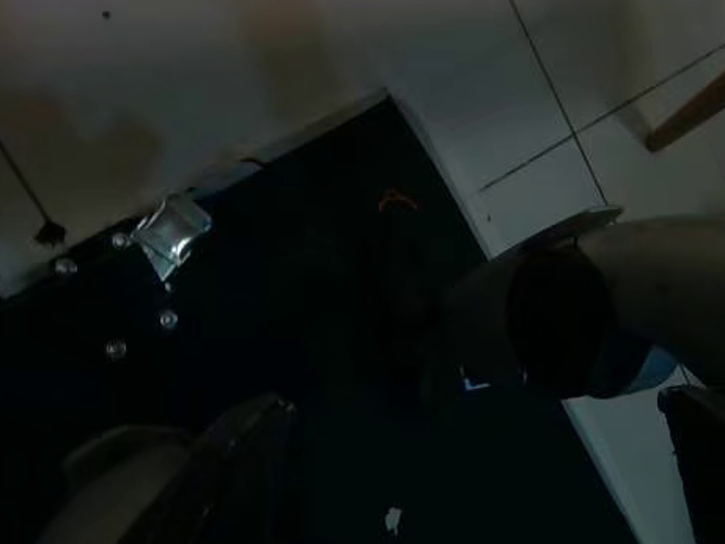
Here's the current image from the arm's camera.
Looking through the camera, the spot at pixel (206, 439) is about 94 mm away.
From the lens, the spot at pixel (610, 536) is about 798 mm away.
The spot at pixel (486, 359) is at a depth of 438 mm.
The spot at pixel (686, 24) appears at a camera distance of 917 mm.
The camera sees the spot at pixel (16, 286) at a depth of 534 mm.
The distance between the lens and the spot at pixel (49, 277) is 543 mm.
